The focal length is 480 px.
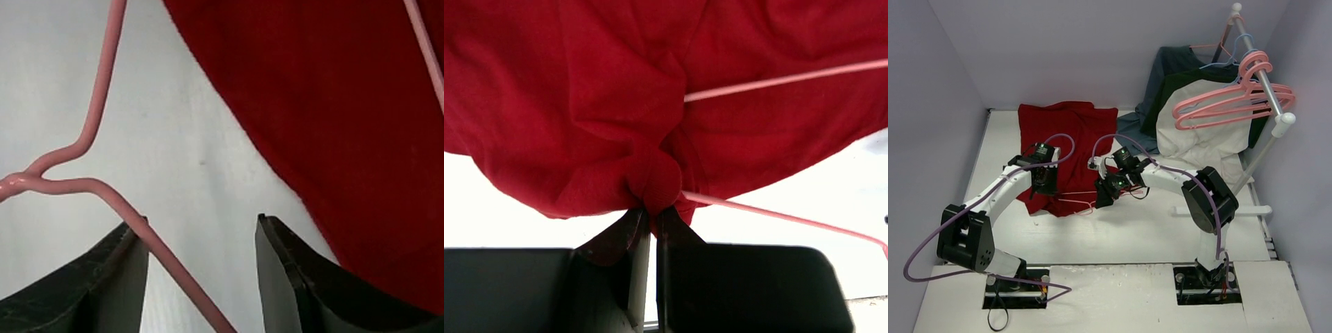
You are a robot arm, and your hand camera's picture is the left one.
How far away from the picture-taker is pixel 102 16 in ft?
0.739

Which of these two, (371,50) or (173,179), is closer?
(371,50)

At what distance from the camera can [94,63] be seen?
0.228 meters

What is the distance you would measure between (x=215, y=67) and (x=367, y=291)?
132 millimetres

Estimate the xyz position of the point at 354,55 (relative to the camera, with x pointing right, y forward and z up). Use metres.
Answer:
(0.046, 0.169, 0.039)

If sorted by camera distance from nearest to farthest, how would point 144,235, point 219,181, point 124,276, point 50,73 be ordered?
point 124,276 → point 144,235 → point 219,181 → point 50,73

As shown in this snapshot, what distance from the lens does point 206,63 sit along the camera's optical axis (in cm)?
20.2

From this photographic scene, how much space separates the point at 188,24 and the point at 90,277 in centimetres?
14.0

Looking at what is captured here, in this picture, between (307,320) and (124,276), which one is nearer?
(307,320)

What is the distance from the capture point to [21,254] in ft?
0.833

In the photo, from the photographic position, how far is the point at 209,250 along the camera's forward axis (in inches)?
8.06

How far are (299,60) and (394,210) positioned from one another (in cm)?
6.3

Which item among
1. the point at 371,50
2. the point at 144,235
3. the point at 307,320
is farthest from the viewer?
the point at 371,50

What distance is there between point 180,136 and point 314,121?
0.201 ft

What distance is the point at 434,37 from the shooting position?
0.519 ft

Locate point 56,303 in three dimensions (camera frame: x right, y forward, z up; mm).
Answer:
(-28, 79, -23)

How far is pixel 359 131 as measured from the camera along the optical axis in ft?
0.558

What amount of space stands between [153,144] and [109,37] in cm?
5.5

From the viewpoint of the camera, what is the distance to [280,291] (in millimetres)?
97

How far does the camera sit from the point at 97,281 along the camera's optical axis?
0.296 ft

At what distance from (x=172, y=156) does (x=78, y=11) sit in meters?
0.089

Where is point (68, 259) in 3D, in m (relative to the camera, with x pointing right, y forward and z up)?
(-0.077, 0.239, -0.047)
